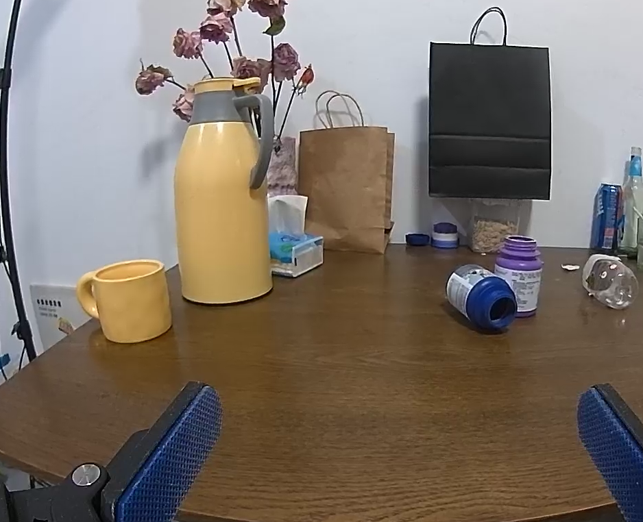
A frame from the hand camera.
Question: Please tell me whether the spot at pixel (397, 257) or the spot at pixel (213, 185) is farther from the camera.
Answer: The spot at pixel (397, 257).

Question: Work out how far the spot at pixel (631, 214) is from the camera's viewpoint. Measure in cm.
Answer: Around 80.4cm.

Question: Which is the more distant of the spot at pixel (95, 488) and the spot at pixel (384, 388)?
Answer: The spot at pixel (384, 388).

